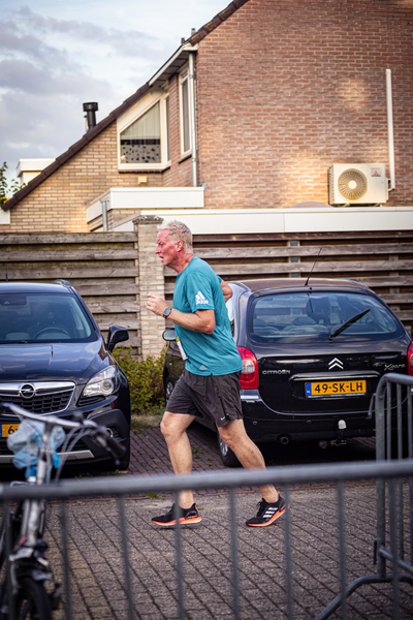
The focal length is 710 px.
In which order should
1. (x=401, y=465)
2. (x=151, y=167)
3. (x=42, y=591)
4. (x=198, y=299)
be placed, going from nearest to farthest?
(x=401, y=465) → (x=42, y=591) → (x=198, y=299) → (x=151, y=167)

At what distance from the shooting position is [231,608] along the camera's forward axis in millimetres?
3697

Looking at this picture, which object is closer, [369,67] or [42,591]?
[42,591]

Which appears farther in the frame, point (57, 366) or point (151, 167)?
point (151, 167)

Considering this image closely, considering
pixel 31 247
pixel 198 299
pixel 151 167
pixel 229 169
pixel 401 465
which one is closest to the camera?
pixel 401 465

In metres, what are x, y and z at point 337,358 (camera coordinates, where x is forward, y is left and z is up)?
(6.22, -1.15, -0.42)

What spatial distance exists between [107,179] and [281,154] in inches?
253

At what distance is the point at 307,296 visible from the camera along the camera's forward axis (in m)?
6.78

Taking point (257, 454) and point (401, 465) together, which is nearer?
point (401, 465)

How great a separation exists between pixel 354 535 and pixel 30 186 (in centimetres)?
1700

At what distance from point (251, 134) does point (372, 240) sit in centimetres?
513

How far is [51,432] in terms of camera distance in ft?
9.22

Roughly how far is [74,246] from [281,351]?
16.1 ft

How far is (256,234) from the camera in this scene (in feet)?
35.9

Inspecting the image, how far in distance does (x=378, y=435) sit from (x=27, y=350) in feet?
12.2

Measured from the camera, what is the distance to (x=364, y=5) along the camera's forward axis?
52.1 ft

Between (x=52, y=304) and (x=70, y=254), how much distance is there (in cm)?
281

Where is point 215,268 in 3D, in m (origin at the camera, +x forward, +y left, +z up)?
(10.70, -0.13, 0.63)

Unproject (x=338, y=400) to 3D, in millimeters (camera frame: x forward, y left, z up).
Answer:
(6180, -1149, -788)

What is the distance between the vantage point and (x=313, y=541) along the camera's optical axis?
15.4 ft

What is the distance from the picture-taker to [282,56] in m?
15.5

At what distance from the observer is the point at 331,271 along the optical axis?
11.1m

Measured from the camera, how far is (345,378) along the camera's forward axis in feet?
20.4
